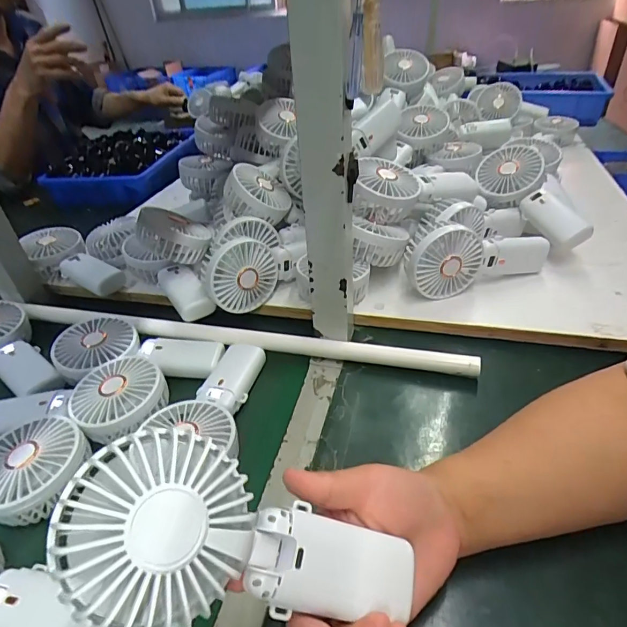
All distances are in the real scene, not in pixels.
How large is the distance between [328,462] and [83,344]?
29.7 cm

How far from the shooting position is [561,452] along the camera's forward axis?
0.961 feet

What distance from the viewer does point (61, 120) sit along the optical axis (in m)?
1.088

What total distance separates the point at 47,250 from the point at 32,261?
0.024 m

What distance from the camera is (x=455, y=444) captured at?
1.245 ft

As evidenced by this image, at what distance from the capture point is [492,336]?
18.68 inches

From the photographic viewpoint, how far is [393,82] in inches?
28.37

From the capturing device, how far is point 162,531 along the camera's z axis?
0.597 ft

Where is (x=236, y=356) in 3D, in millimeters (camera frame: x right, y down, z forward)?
(-85, 47, 468)

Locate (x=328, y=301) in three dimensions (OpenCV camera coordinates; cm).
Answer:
(1.5, -1.2, 44.0)

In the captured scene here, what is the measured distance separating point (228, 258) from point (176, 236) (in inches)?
2.91

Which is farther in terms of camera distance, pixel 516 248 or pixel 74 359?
pixel 516 248

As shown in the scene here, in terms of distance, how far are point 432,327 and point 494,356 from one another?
0.237 ft

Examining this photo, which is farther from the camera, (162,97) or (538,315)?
(162,97)

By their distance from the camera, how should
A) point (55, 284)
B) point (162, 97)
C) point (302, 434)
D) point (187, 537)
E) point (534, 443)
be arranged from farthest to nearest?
point (162, 97) > point (55, 284) > point (302, 434) > point (534, 443) > point (187, 537)

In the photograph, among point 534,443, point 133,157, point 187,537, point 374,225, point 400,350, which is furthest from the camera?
point 133,157

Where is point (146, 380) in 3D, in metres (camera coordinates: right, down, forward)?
(-0.164, 0.065, 0.418)

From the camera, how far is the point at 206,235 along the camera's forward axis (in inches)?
20.87

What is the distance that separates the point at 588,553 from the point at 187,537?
0.940 feet

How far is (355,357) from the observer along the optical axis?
459 mm

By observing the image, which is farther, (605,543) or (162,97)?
(162,97)

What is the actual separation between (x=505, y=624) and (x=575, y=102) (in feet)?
3.639

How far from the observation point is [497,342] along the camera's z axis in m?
0.473
